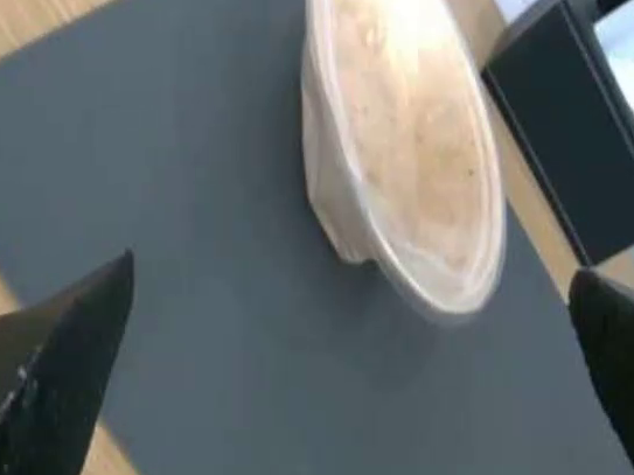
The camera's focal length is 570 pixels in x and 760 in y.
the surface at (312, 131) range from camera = 316 mm
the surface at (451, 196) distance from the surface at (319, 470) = 158 mm
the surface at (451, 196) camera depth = 362 mm
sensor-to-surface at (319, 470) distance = 284 mm
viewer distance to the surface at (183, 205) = 281 mm
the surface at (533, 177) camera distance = 610 mm
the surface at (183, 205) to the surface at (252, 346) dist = 62 mm
